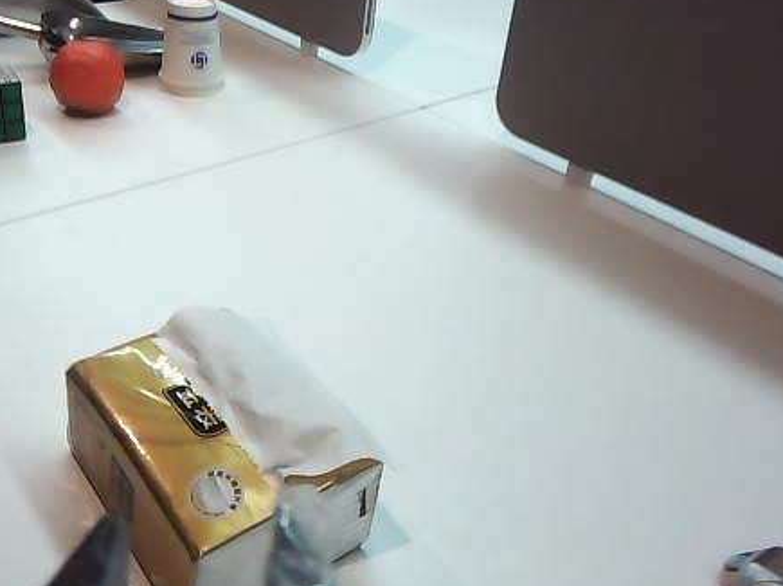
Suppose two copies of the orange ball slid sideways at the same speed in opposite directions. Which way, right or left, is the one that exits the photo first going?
left
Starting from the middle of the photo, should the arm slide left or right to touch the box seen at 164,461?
left
